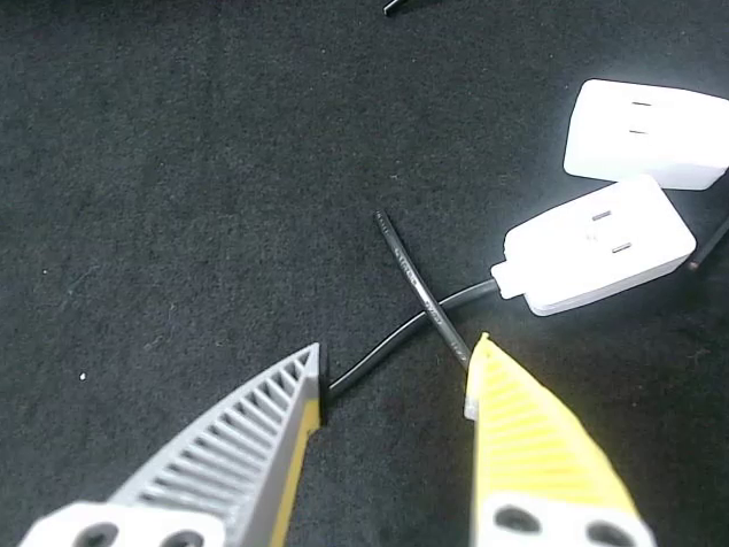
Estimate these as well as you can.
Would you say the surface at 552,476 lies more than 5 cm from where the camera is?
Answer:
yep
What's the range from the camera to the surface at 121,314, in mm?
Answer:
195 mm
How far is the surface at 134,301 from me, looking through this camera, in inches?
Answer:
7.7 in
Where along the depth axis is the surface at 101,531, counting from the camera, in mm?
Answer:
70 mm
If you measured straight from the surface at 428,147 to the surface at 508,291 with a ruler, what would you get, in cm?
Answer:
7.0 cm
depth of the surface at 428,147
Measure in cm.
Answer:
20.5 cm
